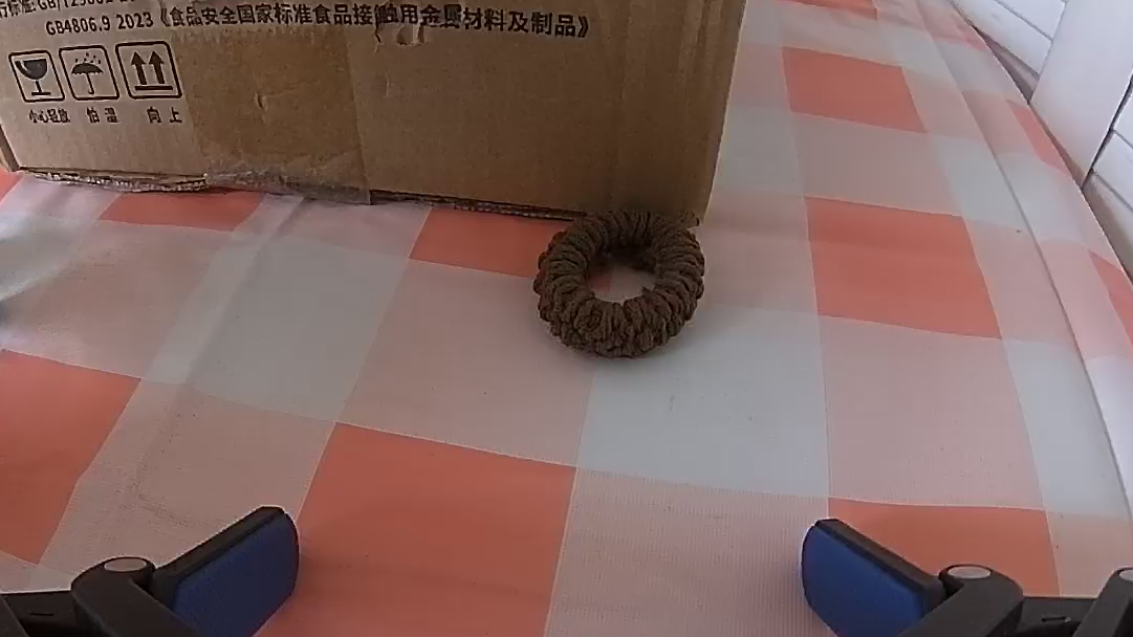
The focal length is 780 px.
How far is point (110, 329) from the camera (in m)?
0.186
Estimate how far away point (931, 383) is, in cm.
18.1
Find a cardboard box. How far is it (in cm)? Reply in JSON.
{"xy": [546, 84], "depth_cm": 18.5}
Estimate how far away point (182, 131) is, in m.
0.210
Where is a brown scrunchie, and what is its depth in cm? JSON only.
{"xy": [645, 240], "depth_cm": 20.1}
